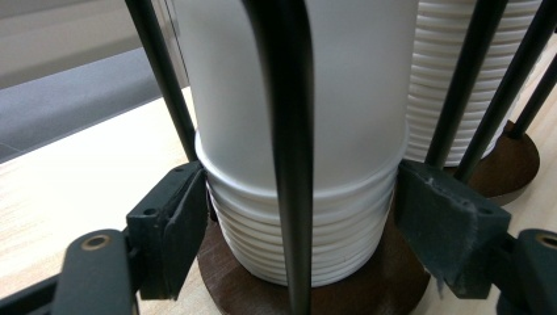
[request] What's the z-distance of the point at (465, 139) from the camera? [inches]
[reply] 5.5
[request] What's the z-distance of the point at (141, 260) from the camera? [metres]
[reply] 0.062
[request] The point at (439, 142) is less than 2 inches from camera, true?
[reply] no
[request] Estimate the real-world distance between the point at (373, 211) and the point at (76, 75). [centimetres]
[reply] 231.6
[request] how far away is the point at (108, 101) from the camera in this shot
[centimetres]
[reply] 157.1
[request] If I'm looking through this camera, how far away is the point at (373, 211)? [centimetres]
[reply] 8.2
